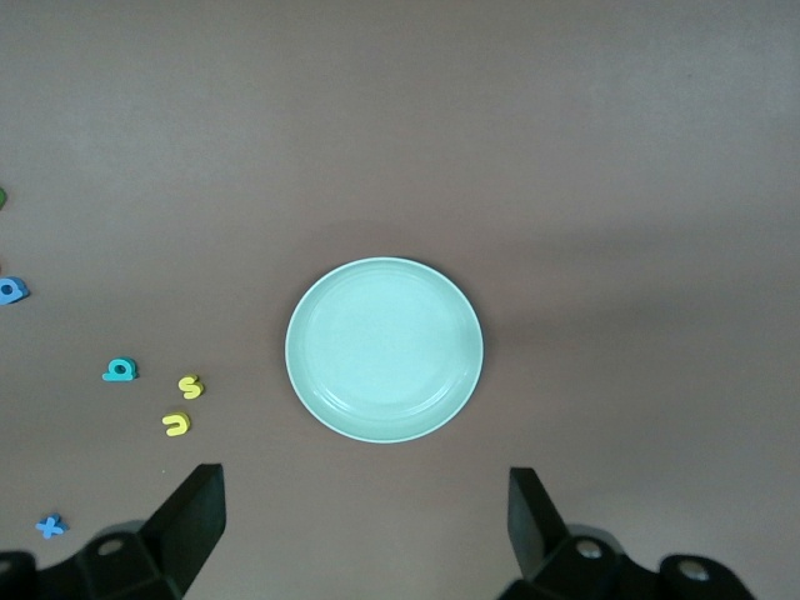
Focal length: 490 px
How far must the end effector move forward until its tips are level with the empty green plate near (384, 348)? Around 13.4 inches
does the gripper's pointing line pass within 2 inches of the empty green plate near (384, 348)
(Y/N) Y
